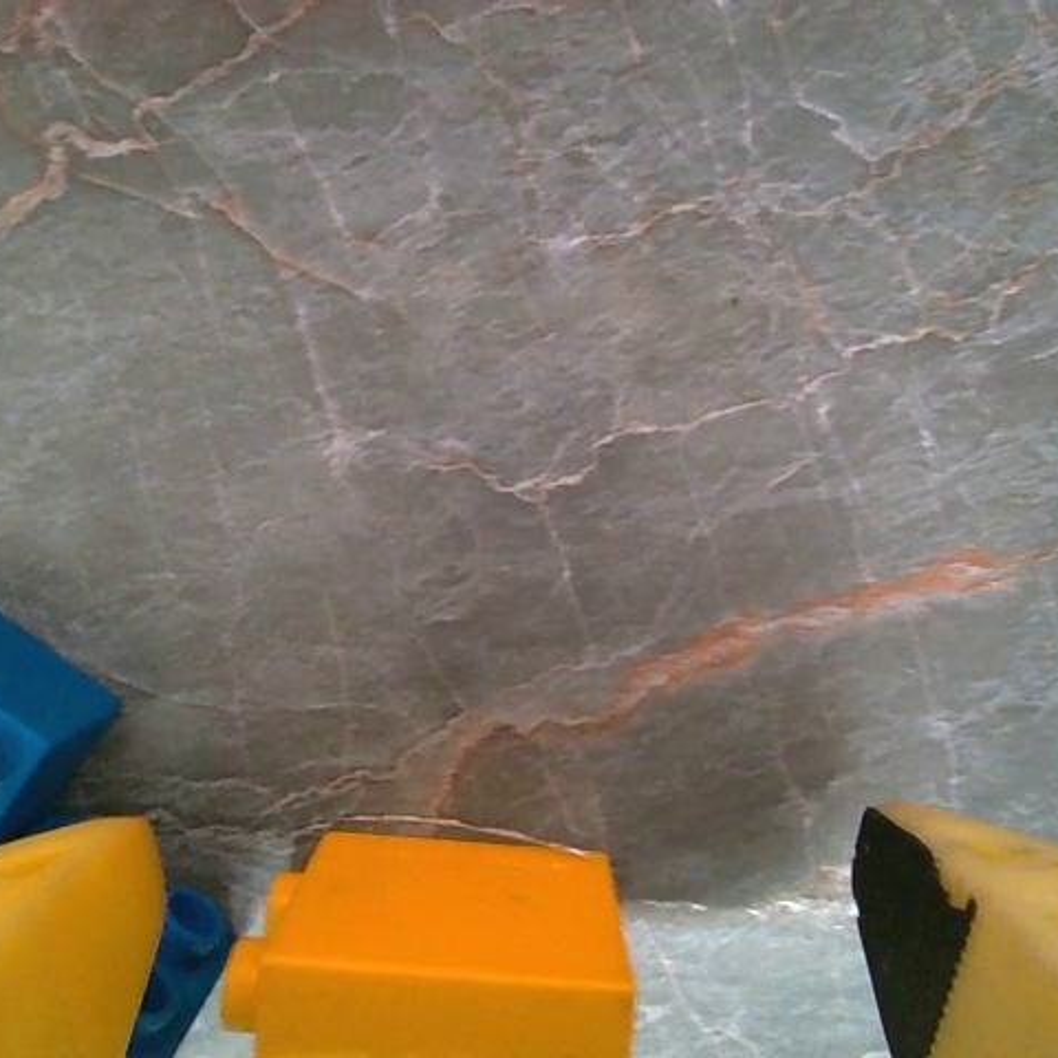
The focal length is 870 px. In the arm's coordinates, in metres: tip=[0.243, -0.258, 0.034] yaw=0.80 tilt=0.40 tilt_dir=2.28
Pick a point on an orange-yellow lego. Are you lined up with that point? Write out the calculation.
Orange-yellow lego: pixel (448, 948)
Going straight down, the gripper lands at: (508, 779)
Gap right in the image ≈ -0.006 m
Gap up in the image ≈ -0.009 m
Image right, in the arm's axes = (cos(yaw), sin(yaw)) = (cos(0.80), sin(0.80)) = (0.697, 0.717)
Image up, in the arm's axes = (-sin(yaw), cos(yaw)) = (-0.717, 0.697)
Move = gap right · image right + gap up · image up = -0.006 · (0.697, 0.717) + (-0.009) · (-0.717, 0.697) = (0.002, -0.011) m
New position = tip + move = (0.243, -0.258) + (0.002, -0.011) = (0.245, -0.269) m
Distance to move = √(0.002² + (-0.011)²) = 0.011 m
Lined up (within 0.02 m)? 0.011 < 0.02, so yes
